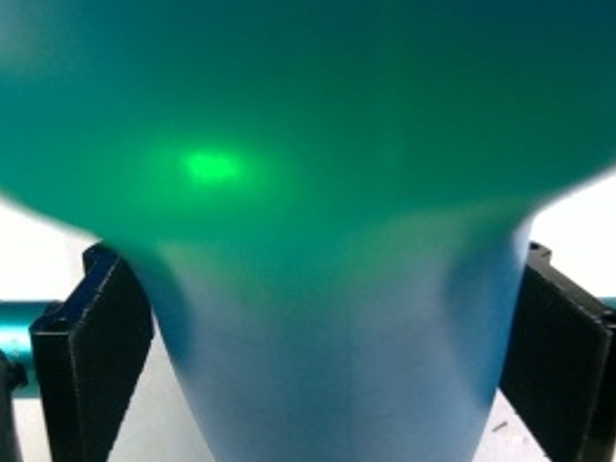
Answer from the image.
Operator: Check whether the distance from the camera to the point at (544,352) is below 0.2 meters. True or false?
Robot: true
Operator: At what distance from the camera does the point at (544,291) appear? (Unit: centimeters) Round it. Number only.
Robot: 8
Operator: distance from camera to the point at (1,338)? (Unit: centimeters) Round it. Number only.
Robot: 7
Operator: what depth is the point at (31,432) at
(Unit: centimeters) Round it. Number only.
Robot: 15
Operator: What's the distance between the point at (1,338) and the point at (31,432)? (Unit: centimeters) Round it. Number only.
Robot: 11
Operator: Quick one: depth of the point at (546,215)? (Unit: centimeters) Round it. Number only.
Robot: 19
